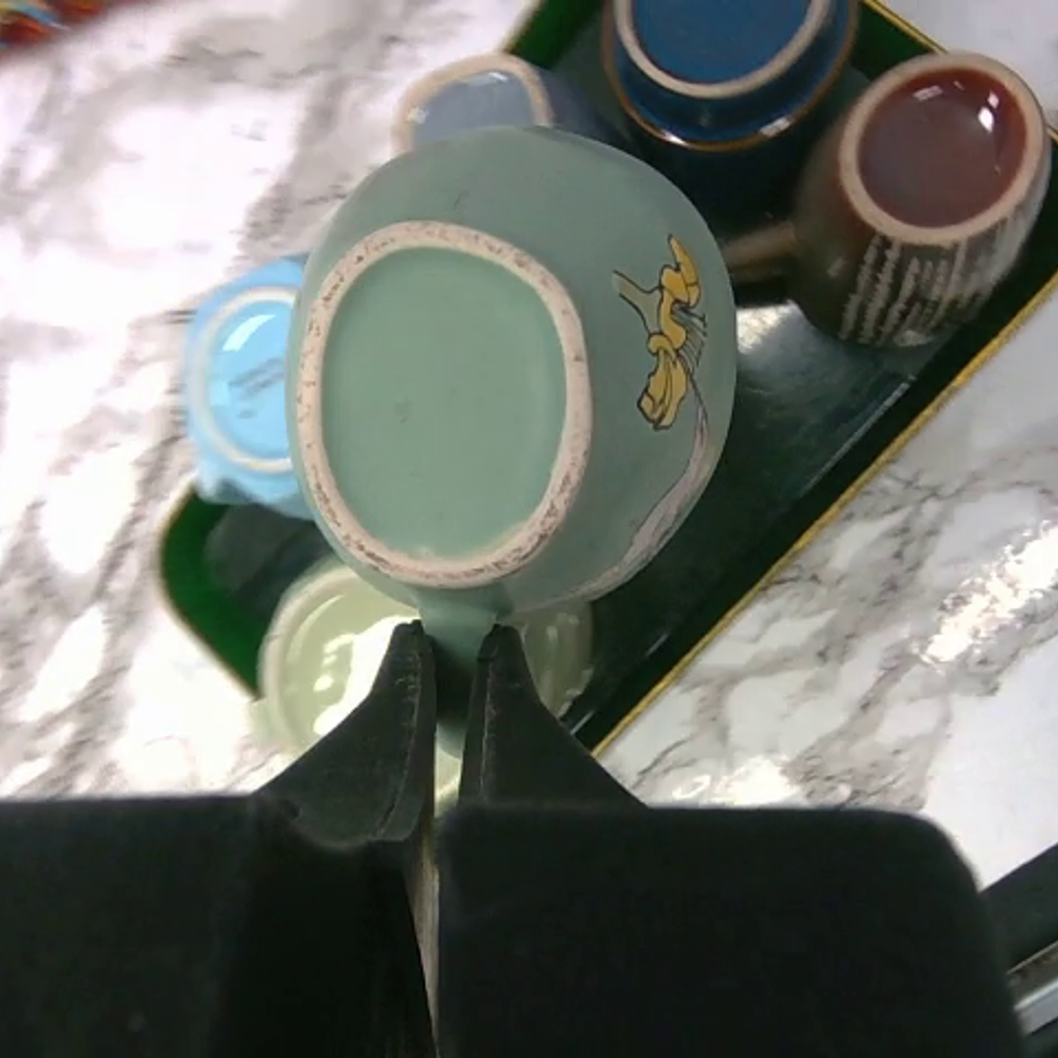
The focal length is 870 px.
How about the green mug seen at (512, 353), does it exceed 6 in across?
no

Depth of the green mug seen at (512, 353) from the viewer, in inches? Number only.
4.3

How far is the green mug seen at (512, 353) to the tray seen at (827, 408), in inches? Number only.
8.1

